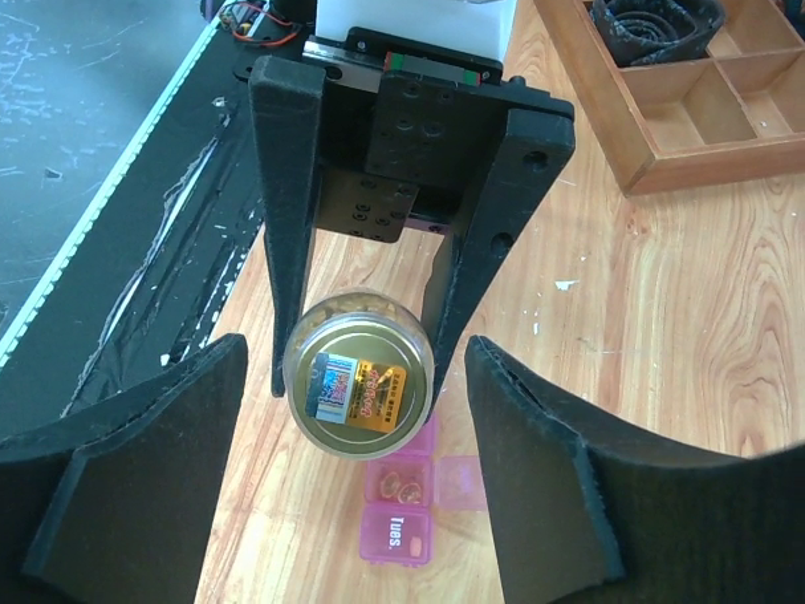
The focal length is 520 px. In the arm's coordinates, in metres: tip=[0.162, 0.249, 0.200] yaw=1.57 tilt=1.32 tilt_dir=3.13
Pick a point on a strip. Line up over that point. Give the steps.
Strip: pixel (407, 511)
Going straight down, the gripper lands at: (354, 350)
Error right in the image ≈ 0.035 m
Error up in the image ≈ -0.038 m
Image right, in the arm's axes = (cos(yaw), sin(yaw)) = (cos(1.57), sin(1.57)) = (0.001, 1.000)
Image up, in the arm's axes = (-sin(yaw), cos(yaw)) = (-1.000, 0.001)
Move = error right · image right + error up · image up = 0.035 · (0.001, 1.000) + (-0.038) · (-1.000, 0.001) = (0.038, 0.035) m
Goal = tip + move = (0.162, 0.249) + (0.038, 0.035) = (0.200, 0.284) m
Length of the move = √(0.038² + 0.035²) = 0.052 m
Lined up before moving (within 0.02 m)? 0.052 ≥ 0.02, so no
